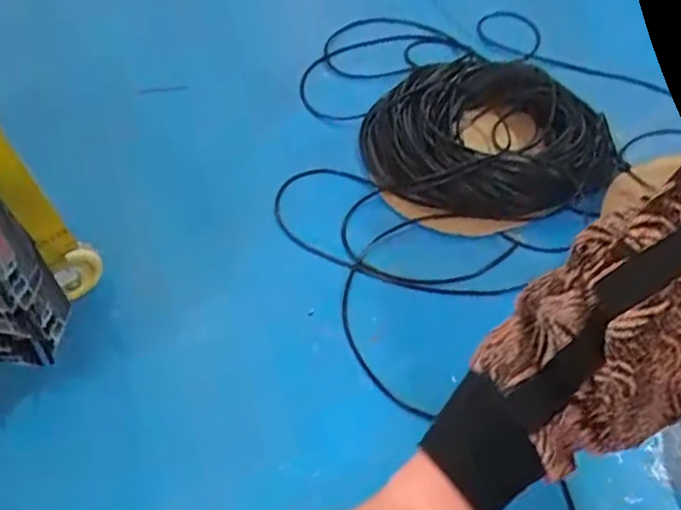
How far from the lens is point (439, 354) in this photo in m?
1.322

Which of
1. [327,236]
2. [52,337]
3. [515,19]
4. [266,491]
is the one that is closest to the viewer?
[52,337]

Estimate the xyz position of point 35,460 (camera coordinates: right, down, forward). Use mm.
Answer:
(-598, 404, 1187)

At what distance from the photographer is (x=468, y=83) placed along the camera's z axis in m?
1.607

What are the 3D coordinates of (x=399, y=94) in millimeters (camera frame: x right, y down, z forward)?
(157, -426, 1604)

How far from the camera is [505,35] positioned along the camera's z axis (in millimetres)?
1748

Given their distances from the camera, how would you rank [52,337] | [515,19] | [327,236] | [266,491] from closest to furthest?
[52,337]
[266,491]
[327,236]
[515,19]

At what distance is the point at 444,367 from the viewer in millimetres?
1315

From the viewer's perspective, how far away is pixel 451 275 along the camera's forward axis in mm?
1355

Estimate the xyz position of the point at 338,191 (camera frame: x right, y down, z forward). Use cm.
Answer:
(-0.5, -15.3, 145.7)

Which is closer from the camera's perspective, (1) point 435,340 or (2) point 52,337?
(2) point 52,337

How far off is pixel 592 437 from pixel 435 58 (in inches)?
58.05

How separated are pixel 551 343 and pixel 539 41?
1561 mm

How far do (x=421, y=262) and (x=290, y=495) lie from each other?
0.569m

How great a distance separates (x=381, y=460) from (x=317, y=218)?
21.73 inches

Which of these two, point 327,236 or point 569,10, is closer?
point 327,236

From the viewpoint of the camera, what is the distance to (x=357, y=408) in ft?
4.235

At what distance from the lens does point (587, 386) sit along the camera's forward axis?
0.376 meters

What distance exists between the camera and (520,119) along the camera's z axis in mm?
1526

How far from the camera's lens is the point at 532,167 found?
4.463 ft

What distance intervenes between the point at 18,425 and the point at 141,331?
325 mm

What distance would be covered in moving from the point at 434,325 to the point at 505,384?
98.3cm

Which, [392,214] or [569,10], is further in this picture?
[569,10]
